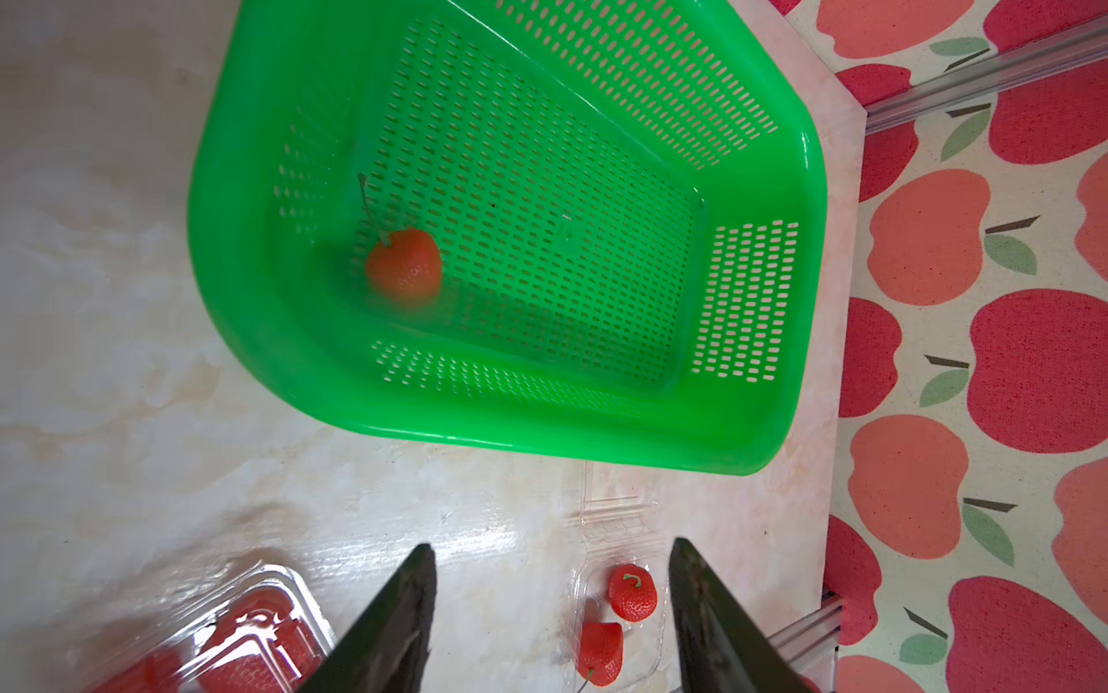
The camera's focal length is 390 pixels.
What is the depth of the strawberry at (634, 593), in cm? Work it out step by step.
Actual size ≈ 3.9 cm
Edge pixels: (608, 593), (657, 593)
Apparent size = 657 − 608 = 49 px
Distance from the camera = focal length × actual size / apparent size = 390 × 3.9 / 49 = 31.0 cm
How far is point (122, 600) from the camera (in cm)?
17.5
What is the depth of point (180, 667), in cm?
17.6
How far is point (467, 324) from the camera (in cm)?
25.3
